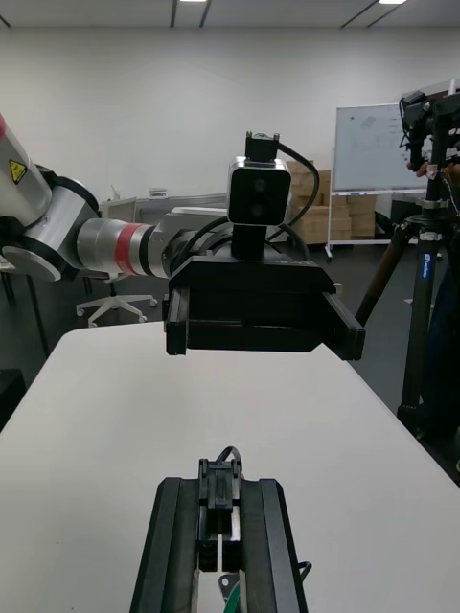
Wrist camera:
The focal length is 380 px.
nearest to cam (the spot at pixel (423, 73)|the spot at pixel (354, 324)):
spot at pixel (354, 324)
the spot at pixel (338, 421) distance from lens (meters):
0.67
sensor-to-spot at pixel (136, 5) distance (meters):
3.69
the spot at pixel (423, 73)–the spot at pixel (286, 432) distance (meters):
5.76
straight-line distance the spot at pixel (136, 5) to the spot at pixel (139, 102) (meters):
0.92
